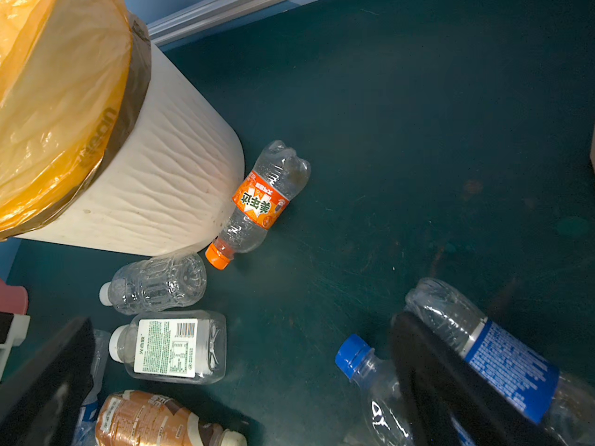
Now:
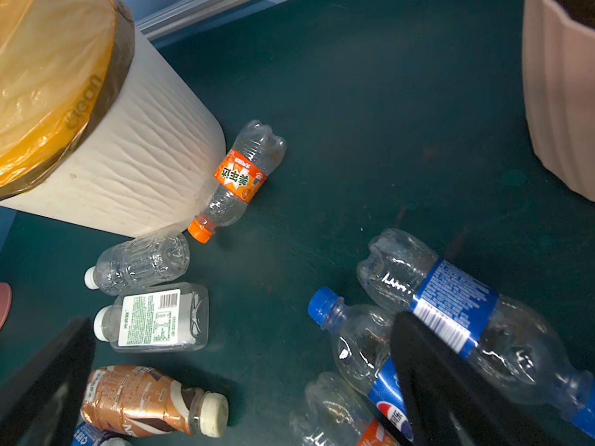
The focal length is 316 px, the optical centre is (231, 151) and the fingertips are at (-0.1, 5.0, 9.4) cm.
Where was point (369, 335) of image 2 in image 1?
[405, 400]
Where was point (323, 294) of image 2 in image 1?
[353, 344]
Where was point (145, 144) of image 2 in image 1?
[162, 172]
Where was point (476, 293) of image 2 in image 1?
[533, 369]
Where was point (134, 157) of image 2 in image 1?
[150, 187]
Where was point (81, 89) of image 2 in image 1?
[95, 125]
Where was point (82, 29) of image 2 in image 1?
[95, 59]
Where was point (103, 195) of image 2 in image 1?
[119, 226]
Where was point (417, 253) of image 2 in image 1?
[461, 312]
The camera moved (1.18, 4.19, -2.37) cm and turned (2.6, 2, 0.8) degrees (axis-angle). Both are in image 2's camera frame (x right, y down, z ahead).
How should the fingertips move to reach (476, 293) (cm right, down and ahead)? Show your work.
Same point in image 1: (533, 369)
Lens distortion: small
Without the rotation = (533, 369) rotated by (-2.6, -2, -0.8) degrees = (525, 379)
Disparity in y = 379 - 293 = 86 px
Pixels from centre = 379 - 151 = 228 px
Depth = (focal length * move down - pixels from centre * move ahead) / disparity = (316 * 4.19 - 228 * (-2.37)) / 86 = (1324.04 - (-540.36)) / 86 = 1864.4 / 86 = 21.7 cm
Right of the camera: about 16.9 cm
Down from the camera: about 9.1 cm
Offset = (right, down, depth) - fingertips = (16.9, 9.1, 21.7) - (-0.1, 5.0, 9.4) = (17.0, 4.1, 12.3) cm
Between the fingers? no
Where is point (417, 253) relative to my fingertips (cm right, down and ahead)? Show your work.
Same point in image 1: (461, 312)
Lens distortion: small
Without the rotation = (461, 312) rotated by (-2.6, -2, -0.8) degrees = (452, 323)
Disparity in y = 323 - 253 = 70 px
Pixels from centre = 323 - 151 = 172 px
Depth = (focal length * move down - pixels from centre * move ahead) / disparity = (316 * 4.19 - 172 * (-2.37)) / 70 = (1324.04 - (-407.64)) / 70 = 1731.68 / 70 = 24.7 cm
Right of the camera: about 14.6 cm
Down from the camera: about 7.5 cm
Offset = (right, down, depth) - fingertips = (14.6, 7.5, 24.7) - (-0.1, 5.0, 9.4) = (14.7, 2.5, 15.3) cm
Between the fingers? no
